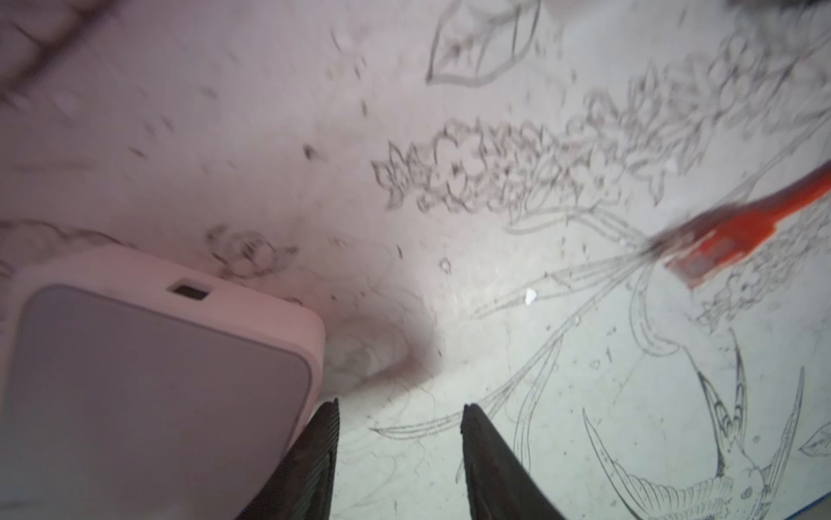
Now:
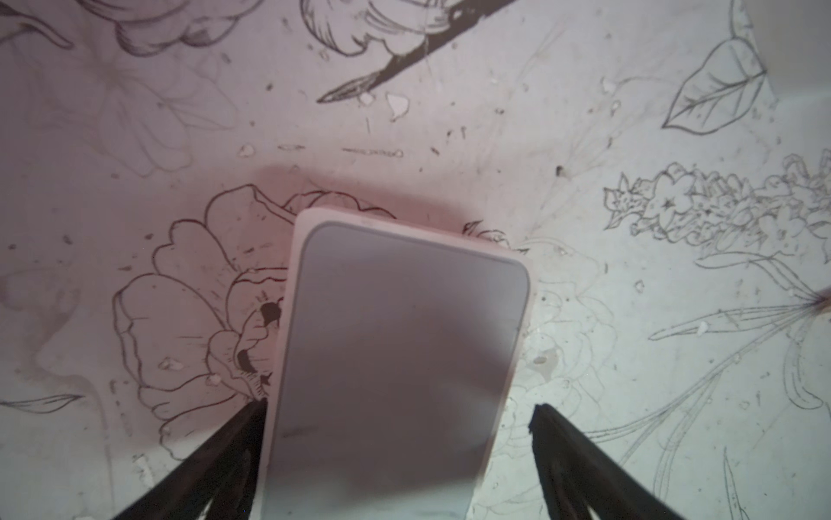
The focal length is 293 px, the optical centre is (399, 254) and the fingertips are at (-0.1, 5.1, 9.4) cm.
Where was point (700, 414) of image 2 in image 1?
[548, 381]
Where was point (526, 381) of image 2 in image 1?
[339, 386]
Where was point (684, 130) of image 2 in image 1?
[454, 81]
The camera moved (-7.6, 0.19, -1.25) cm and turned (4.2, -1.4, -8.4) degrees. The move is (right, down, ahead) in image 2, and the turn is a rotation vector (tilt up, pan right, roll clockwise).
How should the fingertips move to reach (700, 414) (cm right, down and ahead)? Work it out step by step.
Same point in image 1: (548, 381)
Lens distortion: small
Corrected for the turn = (548, 381) rotated by (-4.2, 1.4, 8.4) degrees = (540, 431)
Disparity in x = 540 - 700 = -160 px
Pixels from centre = 540 - 399 = 141 px
Depth = (focal length * move right - pixels from centre * move ahead) / disparity = (293 * (-7.6) - 141 * (-1.25)) / (-160) = (-2226.8 - (-176.25)) / (-160) = -2050.55 / (-160) = 12.8 cm
Right of the camera ≈ 13.2 cm
Down from the camera ≈ 6.6 cm
Offset = (right, down, depth) - fingertips = (13.2, 6.6, 12.8) - (-0.1, 5.1, 9.4) = (13.3, 1.5, 3.4) cm
If I closed now, would that point be between the fingertips? no
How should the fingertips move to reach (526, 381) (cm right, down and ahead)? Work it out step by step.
Same point in image 1: (339, 386)
Lens distortion: small
Corrected for the turn = (339, 386) rotated by (-4.2, 1.4, 8.4) degrees = (324, 402)
Disparity in x = 324 - 526 = -202 px
Pixels from centre = 324 - 399 = -75 px
Depth = (focal length * move right - pixels from centre * move ahead) / disparity = (293 * (-7.6) - (-75) * (-1.25)) / (-202) = (-2226.8 - 93.75) / (-202) = -2320.55 / (-202) = 11.5 cm
Right of the camera ≈ 5.0 cm
Down from the camera ≈ 4.7 cm
Offset = (right, down, depth) - fingertips = (5.0, 4.7, 11.5) - (-0.1, 5.1, 9.4) = (5.1, -0.4, 2.1) cm
If I closed now, would that point be between the fingertips? no
